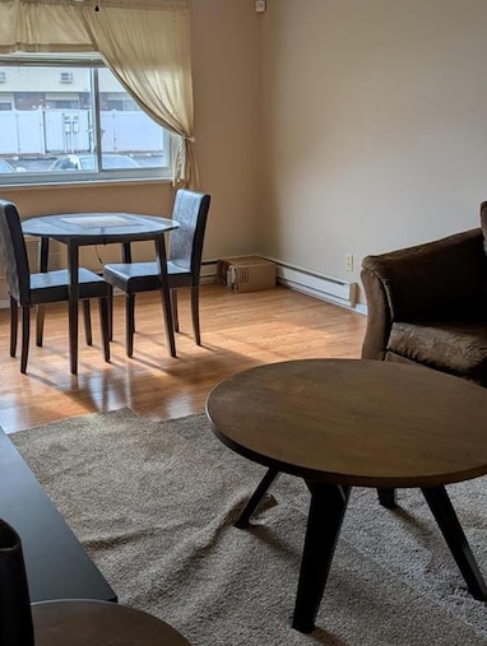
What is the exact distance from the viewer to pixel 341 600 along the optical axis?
224 centimetres

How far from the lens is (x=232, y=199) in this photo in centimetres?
622

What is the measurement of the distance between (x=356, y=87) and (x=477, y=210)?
51.9 inches

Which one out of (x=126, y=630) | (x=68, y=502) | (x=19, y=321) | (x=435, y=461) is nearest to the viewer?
(x=126, y=630)

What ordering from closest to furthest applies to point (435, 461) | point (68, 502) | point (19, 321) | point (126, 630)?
point (126, 630) → point (435, 461) → point (68, 502) → point (19, 321)

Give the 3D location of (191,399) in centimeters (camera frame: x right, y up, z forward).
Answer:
(-25, -37, 377)

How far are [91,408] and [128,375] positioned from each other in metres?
0.49

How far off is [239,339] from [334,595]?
2575mm

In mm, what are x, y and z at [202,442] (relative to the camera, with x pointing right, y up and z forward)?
(-176, -502, 3293)

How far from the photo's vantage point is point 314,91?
18.1ft

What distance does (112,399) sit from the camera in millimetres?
3774

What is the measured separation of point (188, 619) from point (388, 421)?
77 cm

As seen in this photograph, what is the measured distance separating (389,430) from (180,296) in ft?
12.6

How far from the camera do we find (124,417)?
11.6 ft

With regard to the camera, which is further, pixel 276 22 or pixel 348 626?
pixel 276 22

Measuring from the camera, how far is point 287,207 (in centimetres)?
602

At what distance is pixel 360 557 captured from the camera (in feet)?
8.06

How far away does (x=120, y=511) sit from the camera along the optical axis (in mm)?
2715

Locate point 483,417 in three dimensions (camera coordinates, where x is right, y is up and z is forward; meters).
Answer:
(0.68, -0.26, 2.23)

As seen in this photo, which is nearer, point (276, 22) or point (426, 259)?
point (426, 259)

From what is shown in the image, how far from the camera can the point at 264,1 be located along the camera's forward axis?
19.3 ft

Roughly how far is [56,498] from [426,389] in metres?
1.36
